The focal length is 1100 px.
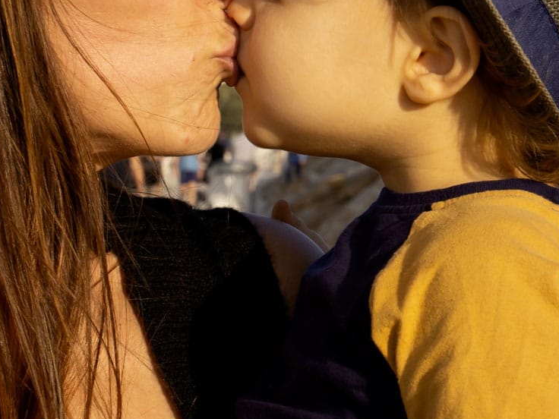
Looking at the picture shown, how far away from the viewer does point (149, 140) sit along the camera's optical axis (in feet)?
6.20

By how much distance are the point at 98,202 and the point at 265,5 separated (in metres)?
0.45

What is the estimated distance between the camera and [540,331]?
4.76ft

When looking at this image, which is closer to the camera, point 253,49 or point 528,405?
point 528,405

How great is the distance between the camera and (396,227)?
1.72 m

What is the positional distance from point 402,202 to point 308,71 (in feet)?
0.90

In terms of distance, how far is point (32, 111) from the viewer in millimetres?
1705

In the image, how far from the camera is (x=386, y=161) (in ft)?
6.26

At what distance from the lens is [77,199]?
1.84 metres

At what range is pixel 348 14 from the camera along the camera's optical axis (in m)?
1.82

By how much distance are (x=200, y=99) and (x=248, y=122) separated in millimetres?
97

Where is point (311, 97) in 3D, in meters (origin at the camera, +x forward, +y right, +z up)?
(1.85, 0.05, 0.19)

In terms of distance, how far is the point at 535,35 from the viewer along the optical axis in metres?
1.71

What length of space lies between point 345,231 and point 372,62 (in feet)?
0.94

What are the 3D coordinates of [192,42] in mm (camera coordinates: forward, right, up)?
(1916, -152, 293)

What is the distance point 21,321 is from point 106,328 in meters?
0.24

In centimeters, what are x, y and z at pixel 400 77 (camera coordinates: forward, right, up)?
(183, 20, 22)

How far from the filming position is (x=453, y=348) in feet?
4.78

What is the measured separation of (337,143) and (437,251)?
16.6 inches

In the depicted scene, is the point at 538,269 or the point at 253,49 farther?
the point at 253,49
